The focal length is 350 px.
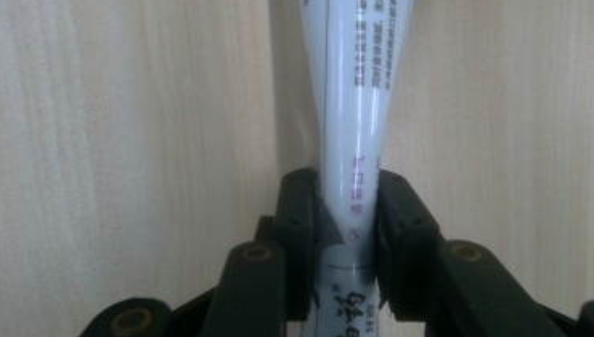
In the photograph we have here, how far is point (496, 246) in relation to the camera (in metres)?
0.13

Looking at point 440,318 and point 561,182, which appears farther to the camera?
point 561,182

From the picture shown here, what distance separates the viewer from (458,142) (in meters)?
0.12

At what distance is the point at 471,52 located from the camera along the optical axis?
118 mm

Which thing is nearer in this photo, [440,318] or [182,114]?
[440,318]

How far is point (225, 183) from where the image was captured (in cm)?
11.6

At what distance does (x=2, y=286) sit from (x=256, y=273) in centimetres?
10.3

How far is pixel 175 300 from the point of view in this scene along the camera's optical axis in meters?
0.12

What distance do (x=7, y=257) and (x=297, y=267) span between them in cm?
10.1

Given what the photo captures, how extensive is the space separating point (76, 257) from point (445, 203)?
0.13 metres

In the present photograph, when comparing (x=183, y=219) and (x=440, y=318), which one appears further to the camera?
(x=183, y=219)

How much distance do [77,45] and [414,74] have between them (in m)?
0.11

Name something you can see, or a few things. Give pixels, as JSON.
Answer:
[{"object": "toothpaste tube", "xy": [353, 101]}]

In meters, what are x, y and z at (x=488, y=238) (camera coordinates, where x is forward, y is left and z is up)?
(0.127, -0.072, -0.026)

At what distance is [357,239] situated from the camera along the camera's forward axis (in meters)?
0.08

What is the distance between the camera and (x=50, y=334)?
0.12m

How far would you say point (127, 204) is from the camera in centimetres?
11.4

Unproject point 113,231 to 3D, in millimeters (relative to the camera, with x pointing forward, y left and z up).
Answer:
(114, 60, -21)
